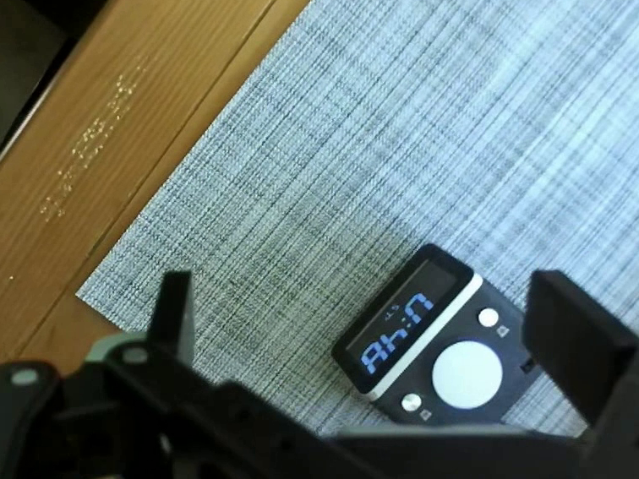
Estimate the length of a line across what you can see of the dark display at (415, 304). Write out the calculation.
Real size: about 7.5 cm
Opposite edges: (360, 364), (446, 271)
Size in the image = sqrt((446 - 360)^2 + (364 - 271)^2) = 127 px
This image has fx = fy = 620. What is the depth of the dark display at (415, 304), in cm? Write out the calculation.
Depth = focal length * real size / size in the image = 620 * 7.5 / 127 = 36.6 cm
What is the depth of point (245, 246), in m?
0.404
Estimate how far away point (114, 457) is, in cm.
11.5
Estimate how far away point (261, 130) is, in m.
0.397
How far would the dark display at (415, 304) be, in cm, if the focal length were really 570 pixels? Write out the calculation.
Depth = focal length * real size / size in the image = 570 * 7.5 / 127 = 33.7 cm
